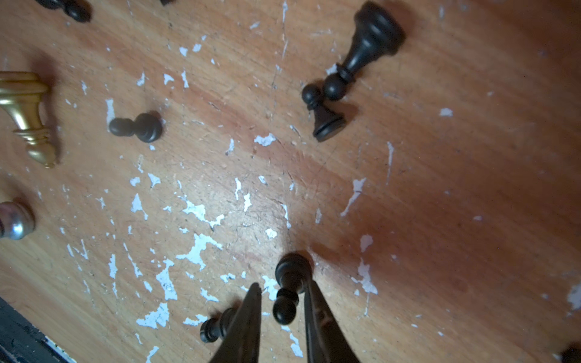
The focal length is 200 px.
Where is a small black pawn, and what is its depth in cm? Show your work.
Pixel: (329, 121)
Edge pixels: (301, 95), (335, 133)
Size in the image = √((335 − 301)² + (133 − 95)²) = 51 px
True size ≈ 2.3 cm
Distance = focal length × true size ÷ size in the image = 200 × 2.3 ÷ 51 = 9.0 cm
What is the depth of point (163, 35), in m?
0.110
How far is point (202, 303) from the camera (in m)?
0.142
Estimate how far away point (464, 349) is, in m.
0.106
